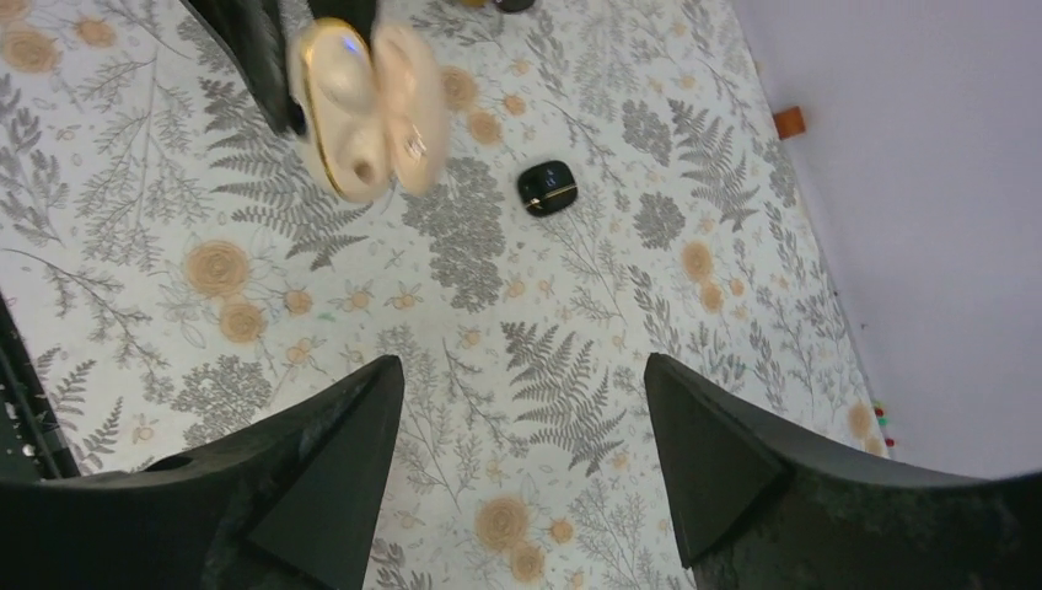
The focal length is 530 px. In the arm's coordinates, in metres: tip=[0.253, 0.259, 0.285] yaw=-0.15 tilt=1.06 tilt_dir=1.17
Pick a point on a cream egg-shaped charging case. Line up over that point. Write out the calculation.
Cream egg-shaped charging case: at (366, 92)
Where the gripper would land: (379, 368)
Offset right in the picture ≈ -0.044 m
Offset up in the picture ≈ 0.081 m
Picture right, in the arm's axes = (cos(yaw), sin(yaw)) = (cos(-0.15), sin(-0.15)) = (0.989, -0.149)
Picture up, in the arm's axes = (-sin(yaw), cos(yaw)) = (0.149, 0.989)
Move = offset right × picture right + offset up × picture up = -0.044 × (0.989, -0.149) + 0.081 × (0.149, 0.989) = (-0.031, 0.087) m
Goal = tip + move = (0.253, 0.259) + (-0.031, 0.087) = (0.222, 0.346) m
Distance to move = √((-0.031)² + 0.087²) = 0.092 m
Already lined up (within 0.02 m)? 0.092 ≥ 0.02, so no
